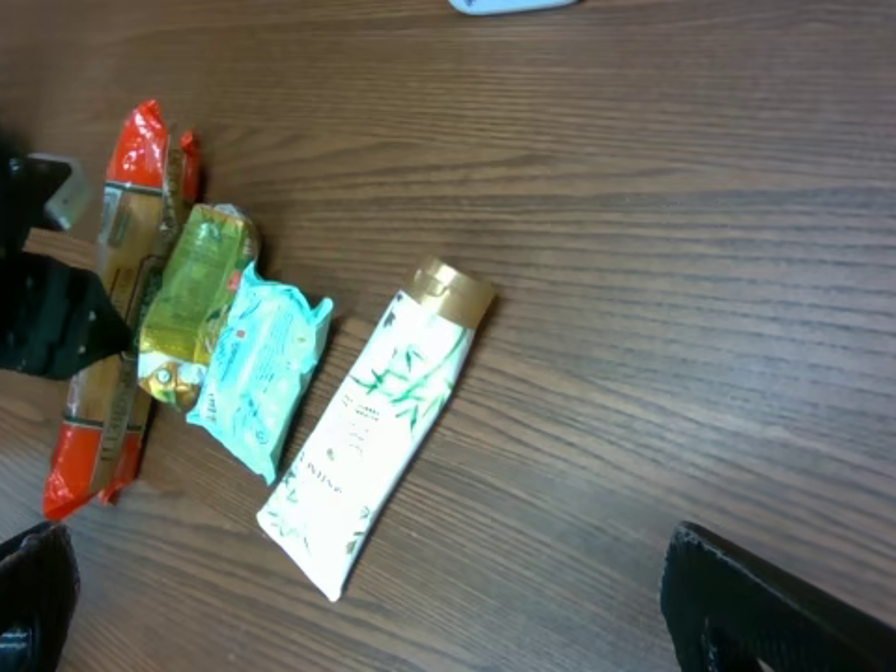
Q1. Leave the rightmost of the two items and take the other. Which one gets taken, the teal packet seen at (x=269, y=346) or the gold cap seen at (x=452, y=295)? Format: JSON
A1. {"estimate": "the teal packet"}

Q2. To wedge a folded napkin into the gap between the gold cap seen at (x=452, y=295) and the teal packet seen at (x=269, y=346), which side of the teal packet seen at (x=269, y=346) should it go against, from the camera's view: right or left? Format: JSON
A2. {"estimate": "right"}

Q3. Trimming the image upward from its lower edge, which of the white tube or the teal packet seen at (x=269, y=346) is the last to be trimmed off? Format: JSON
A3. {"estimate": "the teal packet"}

